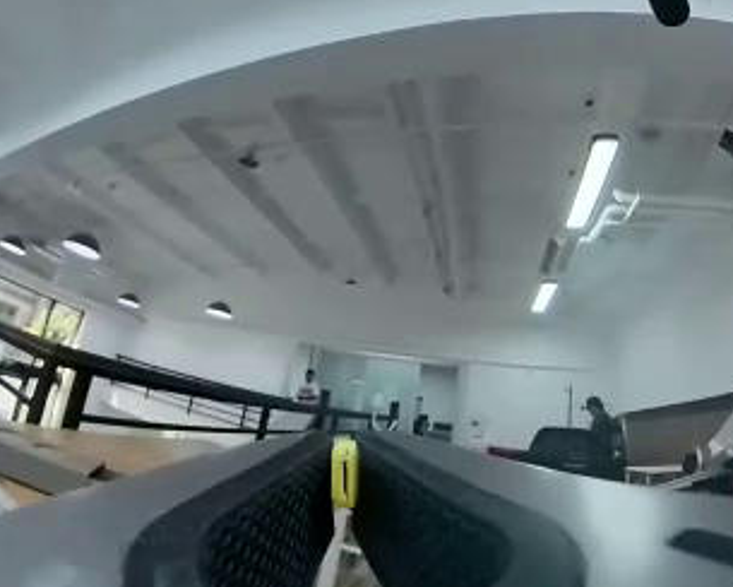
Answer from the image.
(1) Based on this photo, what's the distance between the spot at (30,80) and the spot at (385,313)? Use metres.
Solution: approx 6.36 metres
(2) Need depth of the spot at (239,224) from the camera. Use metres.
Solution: Looks like 5.80 metres.
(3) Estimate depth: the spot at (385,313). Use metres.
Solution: The spot at (385,313) sits about 6.60 metres away.
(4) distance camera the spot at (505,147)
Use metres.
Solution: Estimated at 3.15 metres.
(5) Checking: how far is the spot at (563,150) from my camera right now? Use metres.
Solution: 3.01 metres, roughly.
